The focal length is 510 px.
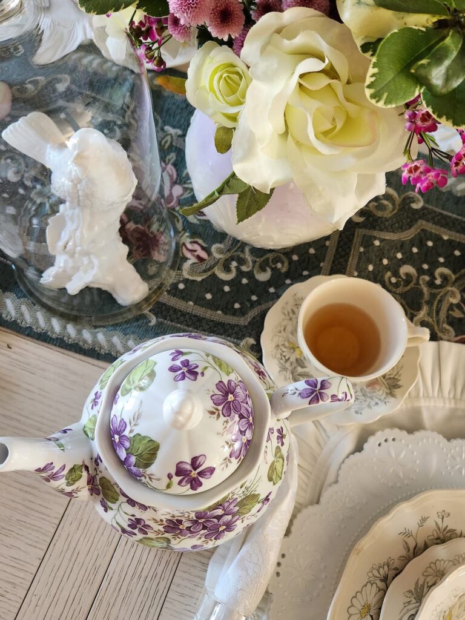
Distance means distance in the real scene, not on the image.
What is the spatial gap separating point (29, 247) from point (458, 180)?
0.57 metres

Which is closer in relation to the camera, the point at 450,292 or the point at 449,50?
the point at 449,50

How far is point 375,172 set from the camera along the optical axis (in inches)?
13.4

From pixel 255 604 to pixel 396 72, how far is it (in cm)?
46

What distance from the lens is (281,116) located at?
32 centimetres

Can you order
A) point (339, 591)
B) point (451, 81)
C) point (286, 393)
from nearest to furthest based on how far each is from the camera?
point (451, 81) < point (286, 393) < point (339, 591)

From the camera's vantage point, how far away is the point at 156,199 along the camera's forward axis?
624 millimetres

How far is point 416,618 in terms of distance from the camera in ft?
1.46

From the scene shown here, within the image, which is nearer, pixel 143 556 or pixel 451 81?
pixel 451 81

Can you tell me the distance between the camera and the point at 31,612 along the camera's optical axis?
1.65 feet

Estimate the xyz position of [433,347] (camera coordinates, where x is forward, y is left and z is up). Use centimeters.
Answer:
(63, -25, -5)

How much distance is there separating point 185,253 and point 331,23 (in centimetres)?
39

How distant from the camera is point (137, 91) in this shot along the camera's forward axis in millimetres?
535

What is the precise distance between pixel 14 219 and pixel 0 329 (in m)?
0.14

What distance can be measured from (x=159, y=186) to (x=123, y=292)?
14cm

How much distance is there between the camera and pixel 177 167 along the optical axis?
0.69m

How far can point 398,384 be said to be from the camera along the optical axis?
1.91ft

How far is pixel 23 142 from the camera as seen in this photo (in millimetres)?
492

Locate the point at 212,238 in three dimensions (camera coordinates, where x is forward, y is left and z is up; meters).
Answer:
(0.67, 0.03, 0.09)

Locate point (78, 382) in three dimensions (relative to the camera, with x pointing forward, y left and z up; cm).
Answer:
(59, 18, -8)

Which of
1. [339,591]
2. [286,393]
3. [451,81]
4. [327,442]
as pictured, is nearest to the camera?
[451,81]

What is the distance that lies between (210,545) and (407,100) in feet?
1.19

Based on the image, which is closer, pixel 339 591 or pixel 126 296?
pixel 339 591
